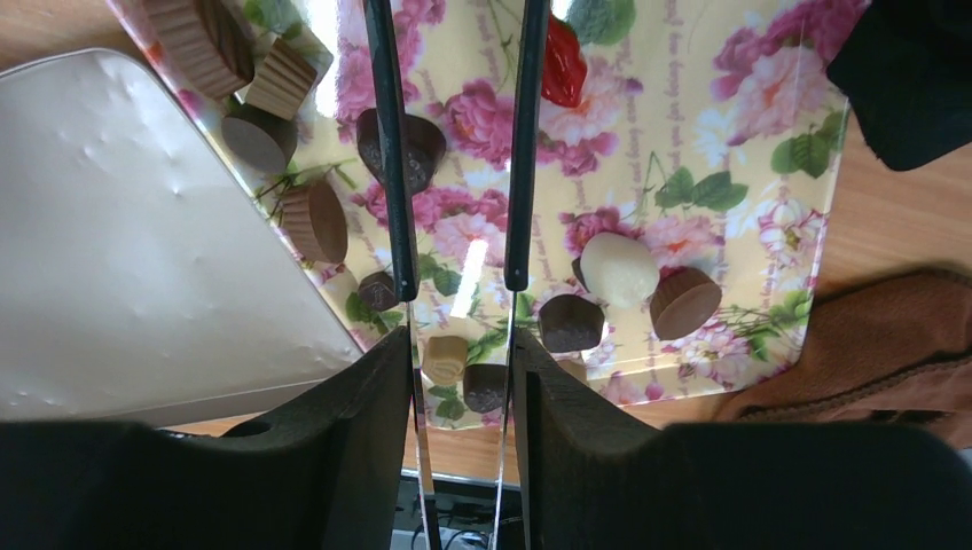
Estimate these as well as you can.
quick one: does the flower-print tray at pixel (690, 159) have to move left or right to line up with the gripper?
left
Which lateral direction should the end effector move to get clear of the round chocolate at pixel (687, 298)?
left
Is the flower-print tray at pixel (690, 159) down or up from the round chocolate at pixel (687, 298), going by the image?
up
